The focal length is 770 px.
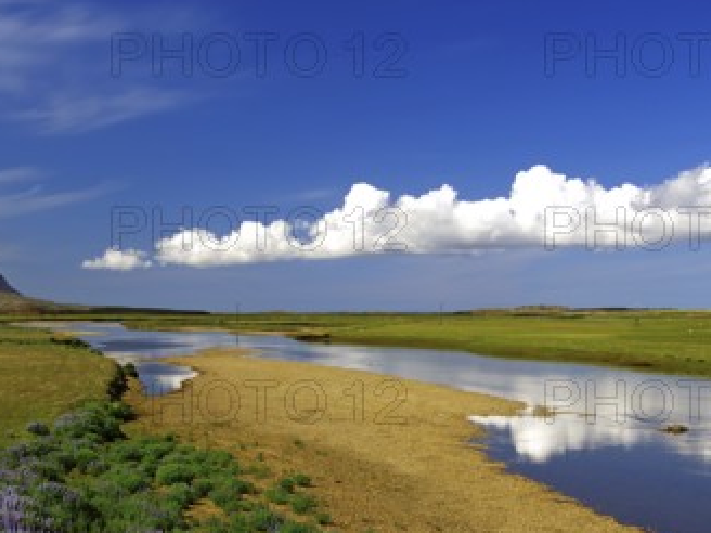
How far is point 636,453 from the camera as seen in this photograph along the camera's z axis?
3489 centimetres

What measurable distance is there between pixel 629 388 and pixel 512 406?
15680 millimetres

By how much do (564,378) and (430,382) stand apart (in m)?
13.8

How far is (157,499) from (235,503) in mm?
2198

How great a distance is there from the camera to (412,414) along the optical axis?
45.4 m

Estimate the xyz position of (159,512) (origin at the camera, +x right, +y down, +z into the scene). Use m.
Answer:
(-4.92, 6.19, 19.04)

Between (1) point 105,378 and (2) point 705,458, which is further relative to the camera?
(1) point 105,378

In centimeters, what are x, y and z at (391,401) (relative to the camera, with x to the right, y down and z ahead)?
(232, 900, 5097)

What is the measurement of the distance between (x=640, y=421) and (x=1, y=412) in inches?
1343

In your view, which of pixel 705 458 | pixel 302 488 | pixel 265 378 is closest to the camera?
pixel 302 488

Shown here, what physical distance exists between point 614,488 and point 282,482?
12.2 m

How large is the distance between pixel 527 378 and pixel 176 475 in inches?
2051

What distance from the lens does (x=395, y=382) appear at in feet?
209

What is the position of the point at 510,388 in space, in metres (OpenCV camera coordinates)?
(12.25, 9.82, 61.82)

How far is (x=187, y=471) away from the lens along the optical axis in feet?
81.1

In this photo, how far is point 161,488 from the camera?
23.3m

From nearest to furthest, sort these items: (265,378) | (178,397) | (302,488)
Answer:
(302,488) → (178,397) → (265,378)

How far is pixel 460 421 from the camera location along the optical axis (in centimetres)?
4349

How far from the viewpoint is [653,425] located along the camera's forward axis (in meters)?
42.5

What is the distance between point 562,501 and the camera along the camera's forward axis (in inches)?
1014

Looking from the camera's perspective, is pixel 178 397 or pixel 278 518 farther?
pixel 178 397

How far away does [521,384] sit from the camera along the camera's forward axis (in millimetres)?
65448

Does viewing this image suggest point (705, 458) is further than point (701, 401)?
No
